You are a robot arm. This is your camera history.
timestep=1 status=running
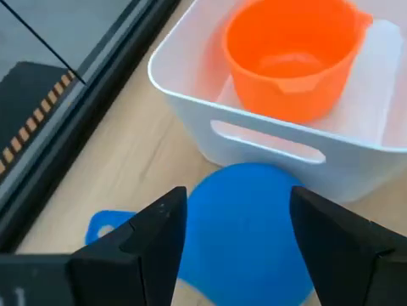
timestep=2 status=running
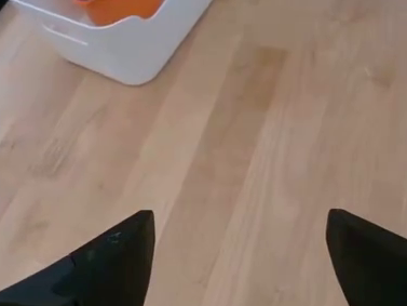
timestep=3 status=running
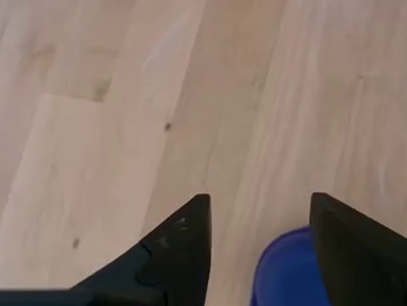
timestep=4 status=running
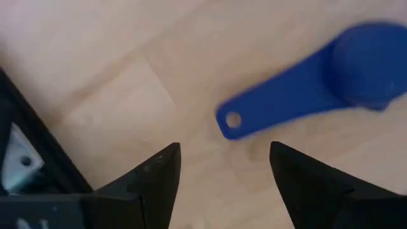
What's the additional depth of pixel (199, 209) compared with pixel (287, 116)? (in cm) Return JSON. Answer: {"answer_cm": 3.6}
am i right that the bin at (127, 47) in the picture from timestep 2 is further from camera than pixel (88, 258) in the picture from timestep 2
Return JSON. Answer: {"answer": true}
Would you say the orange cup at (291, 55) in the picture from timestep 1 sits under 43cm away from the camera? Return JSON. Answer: {"answer": true}
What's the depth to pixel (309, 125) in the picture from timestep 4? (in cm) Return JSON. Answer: {"answer_cm": 14.6}
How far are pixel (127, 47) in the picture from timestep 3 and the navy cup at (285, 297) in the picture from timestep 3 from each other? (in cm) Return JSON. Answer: {"answer_cm": 16.6}
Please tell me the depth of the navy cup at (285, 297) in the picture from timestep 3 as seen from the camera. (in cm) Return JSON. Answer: {"answer_cm": 16.3}
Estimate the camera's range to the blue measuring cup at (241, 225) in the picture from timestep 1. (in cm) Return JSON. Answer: {"answer_cm": 12.9}
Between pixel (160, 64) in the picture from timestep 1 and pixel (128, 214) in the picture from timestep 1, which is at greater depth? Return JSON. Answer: {"answer": "pixel (128, 214) in the picture from timestep 1"}
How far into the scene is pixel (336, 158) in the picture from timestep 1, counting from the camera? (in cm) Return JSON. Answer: {"answer_cm": 11.7}
